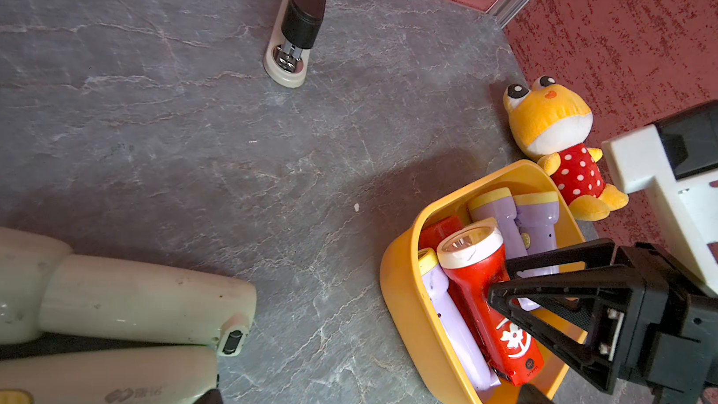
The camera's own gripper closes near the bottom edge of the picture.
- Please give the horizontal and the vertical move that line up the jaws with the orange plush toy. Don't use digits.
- right: twenty-four centimetres, up: four centimetres
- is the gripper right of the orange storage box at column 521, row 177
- no
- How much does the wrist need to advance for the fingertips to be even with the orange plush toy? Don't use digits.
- thirty-five centimetres
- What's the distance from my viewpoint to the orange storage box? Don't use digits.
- thirty-three centimetres
